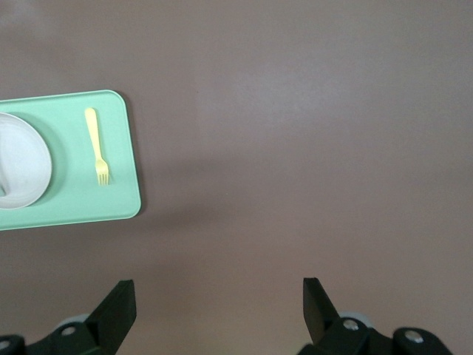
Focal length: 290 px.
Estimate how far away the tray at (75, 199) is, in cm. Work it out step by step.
Physical size ≈ 26.5 cm
Opposite edges: (59, 96), (71, 222)
Apparent size = √((71 - 59)² + (222 - 96)²) = 127 px
Depth = focal length × physical size / apparent size = 290 × 26.5 / 127 = 60.5 cm
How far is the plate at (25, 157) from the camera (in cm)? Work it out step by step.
Physical size ≈ 17.8 cm
Opposite edges: (25, 121), (25, 206)
Apparent size = 206 - 121 = 85 px
Depth = focal length × physical size / apparent size = 290 × 17.8 / 85 = 60.7 cm
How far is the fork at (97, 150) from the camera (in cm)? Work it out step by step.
Physical size ≈ 16.0 cm
Opposite edges: (89, 107), (105, 185)
Apparent size = √((105 - 89)² + (185 - 107)²) = 80 px
Depth = focal length × physical size / apparent size = 290 × 16.0 / 80 = 58.0 cm
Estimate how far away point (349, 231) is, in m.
0.62
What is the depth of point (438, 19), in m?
0.54
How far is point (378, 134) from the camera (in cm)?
58.4
